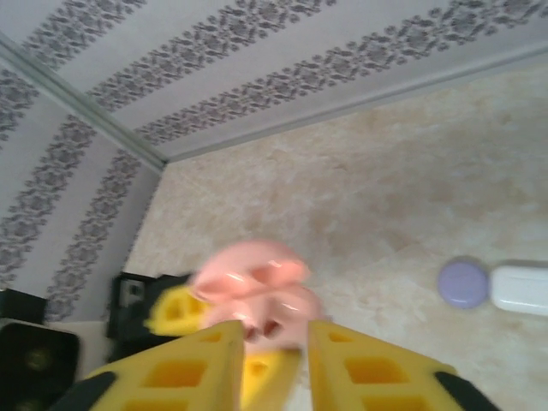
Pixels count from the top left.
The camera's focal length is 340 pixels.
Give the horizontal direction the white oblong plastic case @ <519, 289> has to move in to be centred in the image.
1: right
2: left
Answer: 2
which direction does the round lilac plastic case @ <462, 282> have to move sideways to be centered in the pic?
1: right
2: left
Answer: 2
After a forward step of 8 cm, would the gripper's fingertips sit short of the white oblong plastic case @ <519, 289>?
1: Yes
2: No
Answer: 1
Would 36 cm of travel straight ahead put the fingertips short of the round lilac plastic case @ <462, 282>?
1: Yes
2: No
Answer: 2
